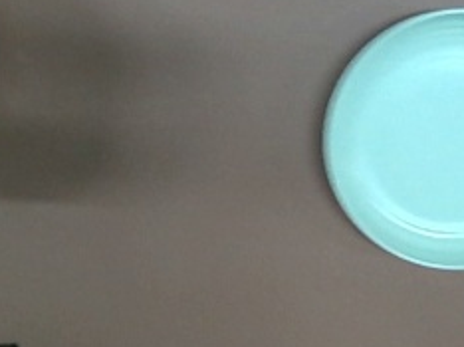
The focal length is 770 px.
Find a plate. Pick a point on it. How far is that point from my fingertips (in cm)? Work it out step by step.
Where the fingertips would meet: at (256, 333), depth ~ 15.5 cm
Plate: at (461, 133), depth ~ 57.9 cm
Forward = object depth - fingertip depth = 57.9 - 15.5 = 42.4 cm
Right of the fingertips ~ 12.8 cm
Down from the fingertips ~ -0.6 cm
Straight-line distance = sqrt(forward**2 + right**2 + down**2) = sqrt(42.4**2 + 12.8**2 + (-0.6)**2) = 44.3 cm
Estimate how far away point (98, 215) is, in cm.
60.3
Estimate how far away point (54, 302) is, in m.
0.61
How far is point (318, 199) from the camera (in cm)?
59.8
